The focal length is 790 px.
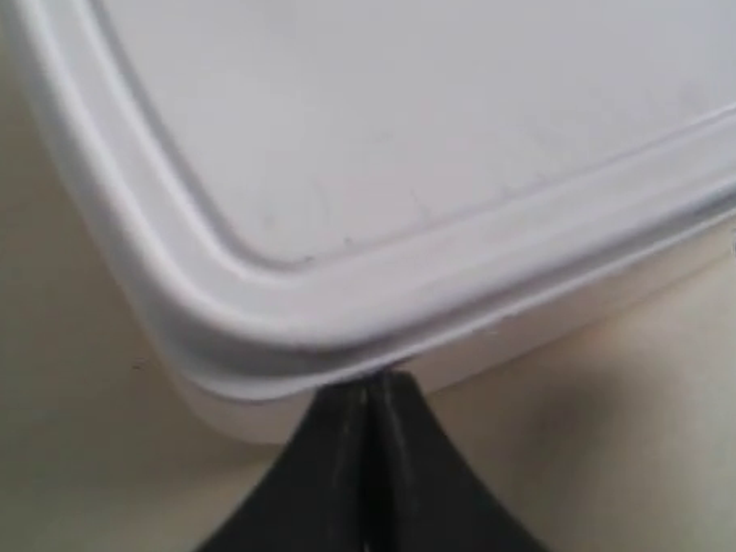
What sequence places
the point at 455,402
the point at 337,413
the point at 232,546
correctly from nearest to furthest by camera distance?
the point at 232,546
the point at 337,413
the point at 455,402

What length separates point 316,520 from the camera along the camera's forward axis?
0.259ft

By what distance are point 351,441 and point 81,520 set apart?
85mm

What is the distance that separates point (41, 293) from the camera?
0.581 feet

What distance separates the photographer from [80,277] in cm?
18.0

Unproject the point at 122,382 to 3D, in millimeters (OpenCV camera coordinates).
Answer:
(-52, 22, 170)

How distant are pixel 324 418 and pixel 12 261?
4.35 inches

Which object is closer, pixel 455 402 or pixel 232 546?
pixel 232 546

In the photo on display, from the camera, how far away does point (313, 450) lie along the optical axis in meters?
0.093

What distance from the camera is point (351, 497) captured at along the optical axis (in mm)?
85

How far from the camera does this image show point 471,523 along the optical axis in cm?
7.9

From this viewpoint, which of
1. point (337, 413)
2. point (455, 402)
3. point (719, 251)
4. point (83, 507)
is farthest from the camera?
point (719, 251)

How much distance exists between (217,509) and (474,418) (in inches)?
2.27

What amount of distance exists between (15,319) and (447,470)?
0.120m

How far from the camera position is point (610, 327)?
19.5 cm

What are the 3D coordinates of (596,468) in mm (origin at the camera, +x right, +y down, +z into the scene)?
(49, 41, 177)

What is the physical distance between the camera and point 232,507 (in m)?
0.162

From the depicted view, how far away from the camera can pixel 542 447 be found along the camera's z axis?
17.8 centimetres

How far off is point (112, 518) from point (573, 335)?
10.9cm

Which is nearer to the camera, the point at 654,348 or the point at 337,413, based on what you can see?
the point at 337,413

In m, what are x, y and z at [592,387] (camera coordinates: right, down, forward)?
(0.052, 0.026, 0.187)

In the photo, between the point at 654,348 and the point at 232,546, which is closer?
the point at 232,546

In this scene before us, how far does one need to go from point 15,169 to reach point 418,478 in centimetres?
14.5
